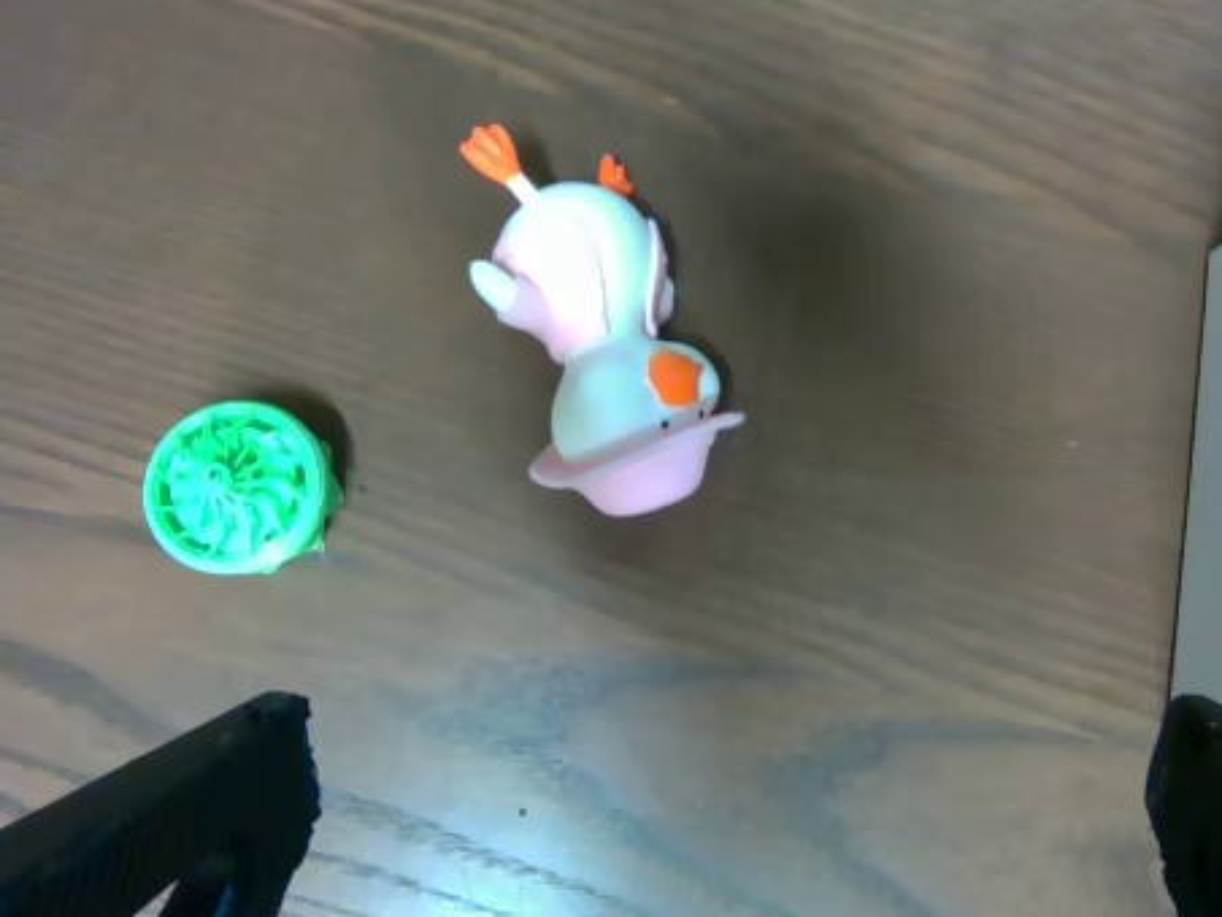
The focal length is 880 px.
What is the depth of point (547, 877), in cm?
26.8
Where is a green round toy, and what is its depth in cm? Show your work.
Position in the image: (241, 493)
Opposite edges: (200, 410), (278, 567)
Size in pixels = sqrt((278 - 200)**2 + (567 - 410)**2) = 175 px
Real size ~ 5.3 cm
Depth = focal length * real size / size in pixels = 880 * 5.3 / 175 = 26.7 cm
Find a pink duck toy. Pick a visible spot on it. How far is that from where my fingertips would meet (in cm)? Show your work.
Where the fingertips would meet: at (711, 742), depth ~ 9.5 cm
Pink duck toy: at (571, 282), depth ~ 26.0 cm
Forward = object depth - fingertip depth = 26.0 - 9.5 = 16.5 cm
Right of the fingertips ~ -4.3 cm
Down from the fingertips ~ -7.8 cm
Total distance = sqrt(forward**2 + right**2 + down**2) = sqrt(16.5**2 + (-4.3)**2 + (-7.8)**2) = 18.8 cm
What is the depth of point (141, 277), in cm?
29.6
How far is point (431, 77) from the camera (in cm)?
32.2
